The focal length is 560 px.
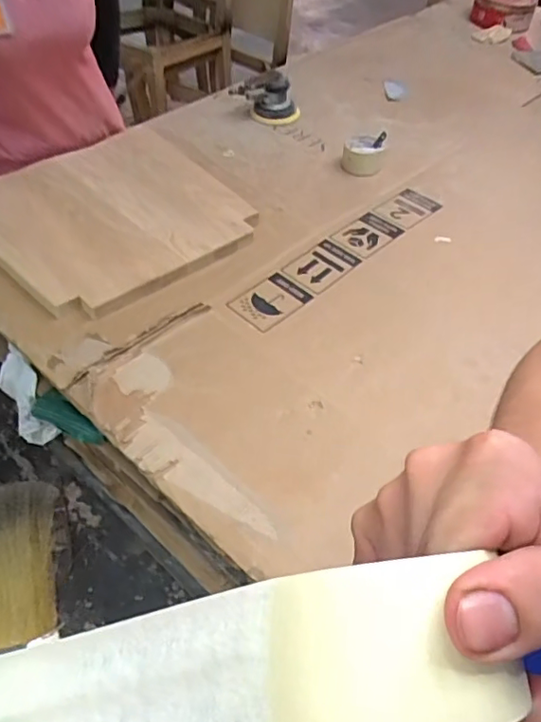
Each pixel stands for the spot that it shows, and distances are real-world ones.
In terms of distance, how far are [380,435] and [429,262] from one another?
0.410 m

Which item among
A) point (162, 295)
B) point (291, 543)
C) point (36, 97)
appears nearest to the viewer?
point (291, 543)

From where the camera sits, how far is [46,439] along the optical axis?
1184 millimetres

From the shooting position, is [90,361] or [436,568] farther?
[90,361]

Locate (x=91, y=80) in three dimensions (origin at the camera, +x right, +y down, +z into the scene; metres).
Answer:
(-0.356, -0.559, 1.181)

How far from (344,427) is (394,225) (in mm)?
484

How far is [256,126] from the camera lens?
52.48 inches

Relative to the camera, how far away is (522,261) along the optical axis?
1.024 meters

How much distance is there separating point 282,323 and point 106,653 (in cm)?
72.9

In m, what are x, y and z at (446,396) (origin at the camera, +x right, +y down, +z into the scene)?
(0.257, 0.052, 0.802)

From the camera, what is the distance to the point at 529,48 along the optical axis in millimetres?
1616

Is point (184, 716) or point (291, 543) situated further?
point (291, 543)

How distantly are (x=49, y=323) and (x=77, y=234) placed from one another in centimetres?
20.5

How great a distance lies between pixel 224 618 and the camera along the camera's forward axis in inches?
6.92

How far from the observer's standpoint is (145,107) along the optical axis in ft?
8.213

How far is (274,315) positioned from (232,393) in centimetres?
17.9

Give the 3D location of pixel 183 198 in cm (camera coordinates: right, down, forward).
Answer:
(-16.3, -30.4, 108.8)

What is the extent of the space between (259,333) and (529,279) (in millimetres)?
502

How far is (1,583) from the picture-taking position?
222 mm

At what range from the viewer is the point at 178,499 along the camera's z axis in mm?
700

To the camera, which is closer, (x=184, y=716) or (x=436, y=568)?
(x=436, y=568)

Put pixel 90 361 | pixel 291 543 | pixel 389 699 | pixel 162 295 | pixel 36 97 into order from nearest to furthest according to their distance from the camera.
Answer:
pixel 389 699 → pixel 291 543 → pixel 90 361 → pixel 162 295 → pixel 36 97

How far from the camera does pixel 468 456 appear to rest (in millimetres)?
177
